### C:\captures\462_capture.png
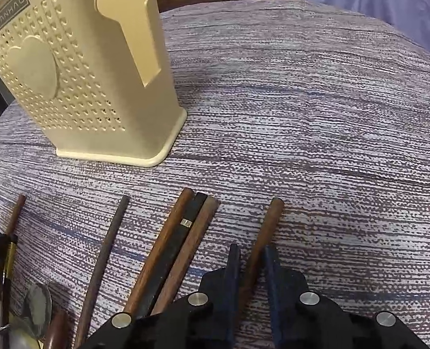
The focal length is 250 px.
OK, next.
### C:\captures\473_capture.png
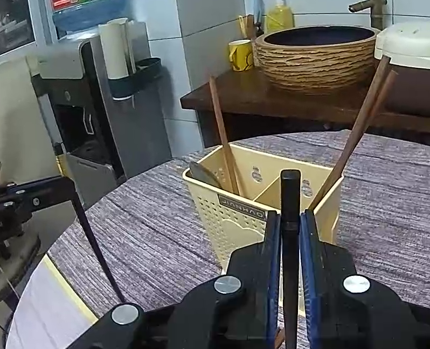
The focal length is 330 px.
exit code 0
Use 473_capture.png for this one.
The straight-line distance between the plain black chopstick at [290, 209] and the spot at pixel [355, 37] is 99 centimeters.
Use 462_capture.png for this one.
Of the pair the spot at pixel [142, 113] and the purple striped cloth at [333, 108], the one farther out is the purple striped cloth at [333, 108].
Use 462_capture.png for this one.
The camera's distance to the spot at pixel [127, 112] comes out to 14 centimeters.
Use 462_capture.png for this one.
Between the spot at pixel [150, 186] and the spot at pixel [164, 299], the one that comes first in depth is the spot at pixel [164, 299].
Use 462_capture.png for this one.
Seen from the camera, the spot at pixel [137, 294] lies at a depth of 12 centimeters.
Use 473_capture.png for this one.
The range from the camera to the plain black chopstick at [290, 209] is 12 centimeters.
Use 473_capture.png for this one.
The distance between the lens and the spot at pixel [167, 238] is 48 centimeters.
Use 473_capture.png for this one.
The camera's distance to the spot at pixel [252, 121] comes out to 110 centimeters.
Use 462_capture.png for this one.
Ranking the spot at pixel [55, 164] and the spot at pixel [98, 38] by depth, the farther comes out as the spot at pixel [55, 164].
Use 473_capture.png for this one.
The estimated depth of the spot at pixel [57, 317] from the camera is 38 centimeters.
